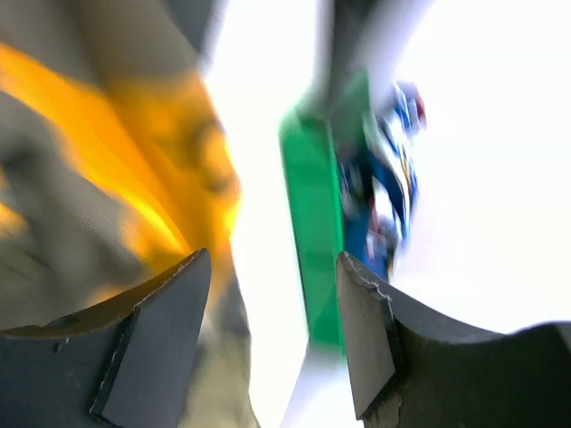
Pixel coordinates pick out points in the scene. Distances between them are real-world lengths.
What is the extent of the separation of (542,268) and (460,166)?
0.240 m

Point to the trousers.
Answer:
[106,160]

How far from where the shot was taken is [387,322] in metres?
0.077

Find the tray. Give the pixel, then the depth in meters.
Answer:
[318, 223], 0.417 meters

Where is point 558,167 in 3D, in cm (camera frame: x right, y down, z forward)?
(42.4, -7.2, 54.2)

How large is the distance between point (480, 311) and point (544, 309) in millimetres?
102

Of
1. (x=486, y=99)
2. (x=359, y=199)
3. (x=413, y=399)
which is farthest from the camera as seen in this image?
(x=486, y=99)

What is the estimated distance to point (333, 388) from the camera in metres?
0.499

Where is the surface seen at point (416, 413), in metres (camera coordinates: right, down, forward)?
(0.024, 0.037, 0.065)

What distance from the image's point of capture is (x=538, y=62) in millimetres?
496

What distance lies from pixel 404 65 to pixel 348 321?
543 millimetres

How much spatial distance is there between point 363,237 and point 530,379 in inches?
15.28

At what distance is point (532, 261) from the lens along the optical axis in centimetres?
61.8

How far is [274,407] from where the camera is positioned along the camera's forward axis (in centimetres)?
40.7

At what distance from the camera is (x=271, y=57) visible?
354 millimetres

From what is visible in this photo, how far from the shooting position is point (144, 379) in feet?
0.268

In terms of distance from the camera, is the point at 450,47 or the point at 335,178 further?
the point at 450,47

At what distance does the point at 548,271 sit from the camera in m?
0.615

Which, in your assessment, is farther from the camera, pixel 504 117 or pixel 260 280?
pixel 504 117
